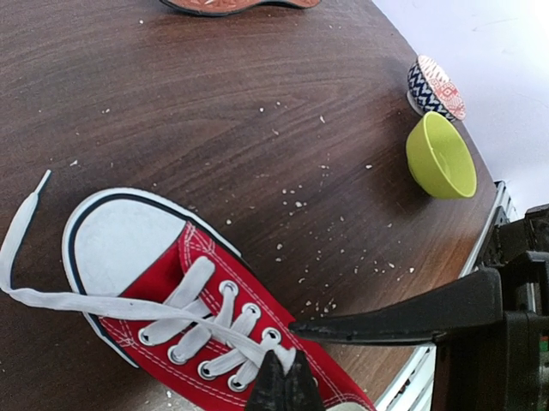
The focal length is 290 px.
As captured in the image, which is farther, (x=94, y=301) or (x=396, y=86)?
(x=396, y=86)

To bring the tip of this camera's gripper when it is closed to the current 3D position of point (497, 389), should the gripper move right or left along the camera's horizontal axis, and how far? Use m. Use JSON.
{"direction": "right", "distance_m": 0.068}

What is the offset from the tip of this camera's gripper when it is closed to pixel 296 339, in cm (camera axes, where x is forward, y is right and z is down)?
(4.5, 0.6, 1.1)

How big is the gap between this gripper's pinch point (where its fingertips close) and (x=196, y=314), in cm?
5.3

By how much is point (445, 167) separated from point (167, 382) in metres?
0.39

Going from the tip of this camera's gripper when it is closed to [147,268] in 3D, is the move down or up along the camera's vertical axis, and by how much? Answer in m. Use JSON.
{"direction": "up", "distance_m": 0.027}

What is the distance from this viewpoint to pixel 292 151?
24.7cm

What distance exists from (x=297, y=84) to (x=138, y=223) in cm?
22.0

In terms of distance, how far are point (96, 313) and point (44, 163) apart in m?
0.11

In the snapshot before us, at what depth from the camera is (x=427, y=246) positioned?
0.30 m

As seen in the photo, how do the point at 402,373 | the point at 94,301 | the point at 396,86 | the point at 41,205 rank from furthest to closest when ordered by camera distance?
the point at 396,86 > the point at 402,373 > the point at 41,205 > the point at 94,301

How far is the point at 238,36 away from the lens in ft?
0.86

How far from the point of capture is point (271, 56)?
27.4 centimetres

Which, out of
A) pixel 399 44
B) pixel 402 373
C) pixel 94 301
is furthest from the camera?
pixel 399 44

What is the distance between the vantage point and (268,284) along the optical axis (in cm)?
19.9

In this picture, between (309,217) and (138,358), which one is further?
(309,217)

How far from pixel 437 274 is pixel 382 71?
297 millimetres

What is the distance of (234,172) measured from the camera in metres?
0.21

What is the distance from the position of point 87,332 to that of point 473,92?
71.0 cm

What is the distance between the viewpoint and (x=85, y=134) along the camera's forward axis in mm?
165

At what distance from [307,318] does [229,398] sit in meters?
0.10

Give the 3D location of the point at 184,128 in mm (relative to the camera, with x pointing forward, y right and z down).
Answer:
(204, -74, -65)

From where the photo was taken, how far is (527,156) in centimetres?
45.8

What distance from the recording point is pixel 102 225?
11.9 cm

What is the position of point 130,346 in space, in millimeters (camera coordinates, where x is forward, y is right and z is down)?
(114, -72, 63)

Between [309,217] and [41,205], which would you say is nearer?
[41,205]

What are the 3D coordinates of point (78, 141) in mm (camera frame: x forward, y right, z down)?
(161, -140, -50)
